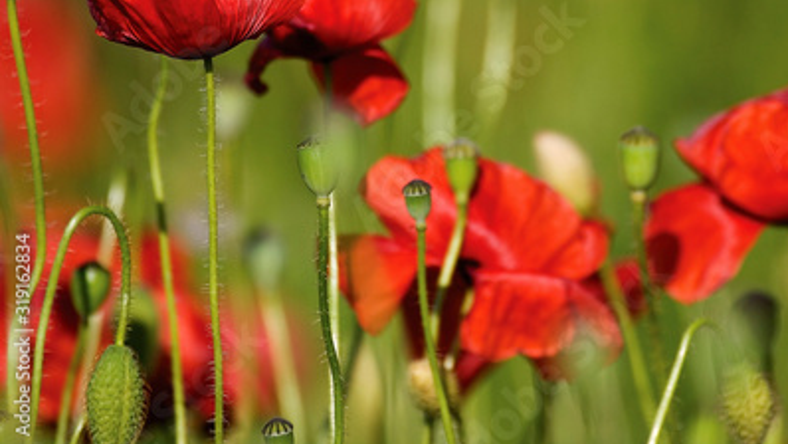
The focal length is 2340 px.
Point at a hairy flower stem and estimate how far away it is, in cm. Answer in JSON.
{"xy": [327, 322], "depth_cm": 57.4}
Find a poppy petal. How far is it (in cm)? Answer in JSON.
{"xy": [695, 240], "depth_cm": 67.8}
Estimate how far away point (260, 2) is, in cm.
58.3
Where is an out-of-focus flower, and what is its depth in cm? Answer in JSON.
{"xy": [765, 175], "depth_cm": 66.0}
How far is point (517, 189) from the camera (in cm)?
64.6
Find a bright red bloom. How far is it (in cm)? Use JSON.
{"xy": [493, 260], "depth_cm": 66.0}
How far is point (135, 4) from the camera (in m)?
0.58
